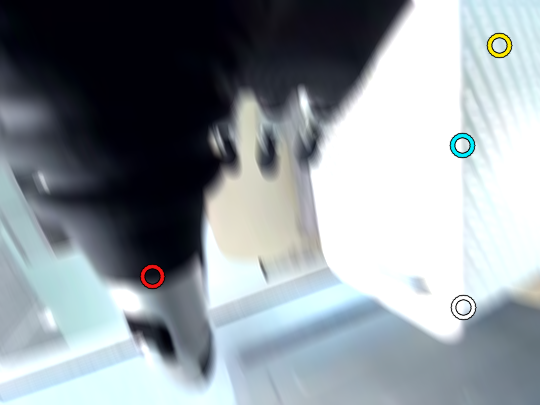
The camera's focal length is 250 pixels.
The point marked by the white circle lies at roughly 252 mm from the camera.
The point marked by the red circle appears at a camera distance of 61 mm.
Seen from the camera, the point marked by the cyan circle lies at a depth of 213 mm.
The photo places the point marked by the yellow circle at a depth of 202 mm.
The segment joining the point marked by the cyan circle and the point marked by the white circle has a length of 160 mm.
